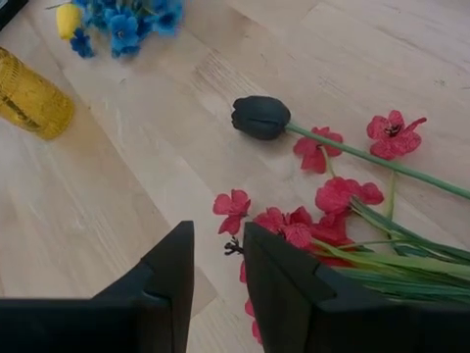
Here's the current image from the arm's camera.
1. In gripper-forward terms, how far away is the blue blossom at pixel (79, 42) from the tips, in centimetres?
~33.6cm.
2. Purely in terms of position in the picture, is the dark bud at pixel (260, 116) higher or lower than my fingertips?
Higher.
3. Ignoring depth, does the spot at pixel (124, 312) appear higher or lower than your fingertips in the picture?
Lower.
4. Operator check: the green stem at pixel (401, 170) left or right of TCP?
Right.
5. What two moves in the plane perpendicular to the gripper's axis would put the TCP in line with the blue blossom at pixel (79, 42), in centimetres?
Left by 15.3cm, then up by 7.7cm.
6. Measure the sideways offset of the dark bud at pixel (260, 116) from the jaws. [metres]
Right by 0.042m.
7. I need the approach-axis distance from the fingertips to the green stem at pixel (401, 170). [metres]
~0.100m.
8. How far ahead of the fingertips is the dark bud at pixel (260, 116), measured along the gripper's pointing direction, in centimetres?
~14.8cm.
